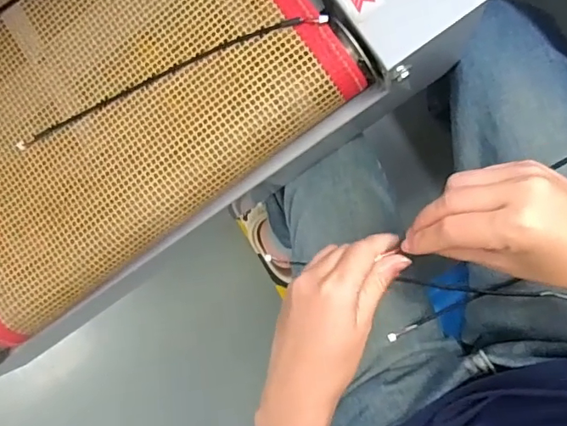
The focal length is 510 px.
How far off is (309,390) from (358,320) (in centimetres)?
5.1

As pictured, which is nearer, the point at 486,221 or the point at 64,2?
the point at 486,221

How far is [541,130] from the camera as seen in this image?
44.8 cm

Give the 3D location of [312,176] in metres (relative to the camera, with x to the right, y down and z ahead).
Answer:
(0.031, -0.039, 0.549)

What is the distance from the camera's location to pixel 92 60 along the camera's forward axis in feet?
1.407

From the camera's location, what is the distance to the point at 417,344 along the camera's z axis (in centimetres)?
45.6

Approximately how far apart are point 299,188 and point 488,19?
9.80 inches

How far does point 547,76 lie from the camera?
45.5 centimetres

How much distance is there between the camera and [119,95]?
42.2 centimetres

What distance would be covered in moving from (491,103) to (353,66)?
0.553 feet

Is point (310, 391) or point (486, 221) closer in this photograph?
point (486, 221)

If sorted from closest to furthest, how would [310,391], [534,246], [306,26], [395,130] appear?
1. [534,246]
2. [310,391]
3. [306,26]
4. [395,130]

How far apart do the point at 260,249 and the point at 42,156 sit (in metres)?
0.549

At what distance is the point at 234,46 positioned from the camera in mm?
398

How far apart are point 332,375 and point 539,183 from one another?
15.7cm

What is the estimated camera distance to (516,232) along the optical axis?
0.261m

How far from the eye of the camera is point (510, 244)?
0.873 feet

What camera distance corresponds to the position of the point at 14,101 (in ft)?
1.447

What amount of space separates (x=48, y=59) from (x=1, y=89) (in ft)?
0.170

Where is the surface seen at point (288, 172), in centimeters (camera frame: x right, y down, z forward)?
(0.5, -4.5, 57.1)

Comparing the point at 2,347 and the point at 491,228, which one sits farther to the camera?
the point at 2,347

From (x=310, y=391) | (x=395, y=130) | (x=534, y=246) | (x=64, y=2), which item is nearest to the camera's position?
(x=534, y=246)

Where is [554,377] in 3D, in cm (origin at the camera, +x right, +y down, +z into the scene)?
(19.8, 11.9, 38.2)
